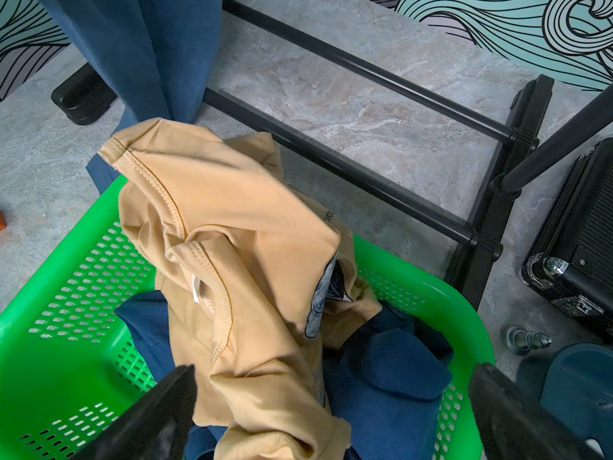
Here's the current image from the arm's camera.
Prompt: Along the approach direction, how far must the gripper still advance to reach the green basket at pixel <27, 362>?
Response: 10.0 cm ahead.

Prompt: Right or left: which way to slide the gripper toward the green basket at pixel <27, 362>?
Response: Pretty sure it's left.

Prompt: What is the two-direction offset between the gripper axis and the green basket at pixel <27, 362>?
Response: Shift 25.8 cm to the left and 12.1 cm down.

